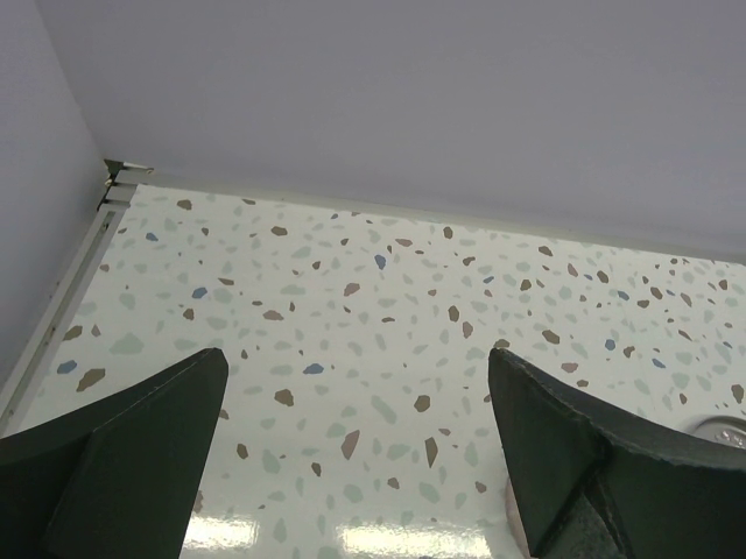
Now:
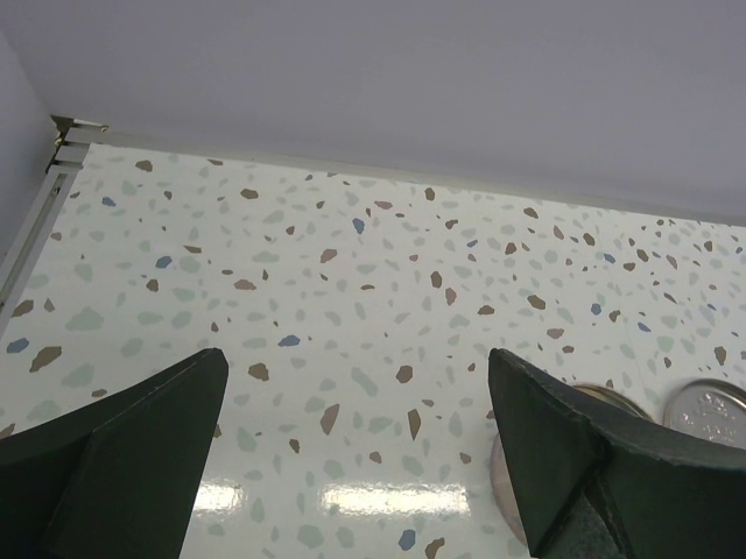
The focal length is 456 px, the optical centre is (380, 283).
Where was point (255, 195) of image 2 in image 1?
[285, 232]
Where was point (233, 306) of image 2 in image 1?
[262, 335]
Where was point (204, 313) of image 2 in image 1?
[235, 341]
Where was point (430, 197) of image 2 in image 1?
[448, 235]
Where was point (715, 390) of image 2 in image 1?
[732, 428]
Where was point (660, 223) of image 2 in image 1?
[674, 261]
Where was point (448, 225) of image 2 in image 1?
[465, 262]
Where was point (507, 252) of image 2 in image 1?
[522, 288]
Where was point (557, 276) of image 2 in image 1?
[571, 312]
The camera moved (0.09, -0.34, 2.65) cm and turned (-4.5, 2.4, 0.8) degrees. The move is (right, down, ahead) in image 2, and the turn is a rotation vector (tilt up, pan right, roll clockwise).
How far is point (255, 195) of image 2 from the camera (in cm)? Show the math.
Same point in image 1: (285, 232)
Lens distortion: small
With the camera's turn undone = (285, 232) rotated by (4.5, -2.4, -0.8) degrees = (263, 196)
Shift in x = 263 - 255 = 8 px, too small to triangulate
Estimated depth ≈ 49.6 cm
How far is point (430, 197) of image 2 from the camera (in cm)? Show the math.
Same point in image 1: (448, 235)
Lens distortion: small
With the camera's turn undone = (448, 235) rotated by (4.5, -2.4, -0.8) degrees = (428, 198)
Shift in x = 428 - 430 = -2 px, too small to triangulate
Estimated depth ≈ 54.1 cm
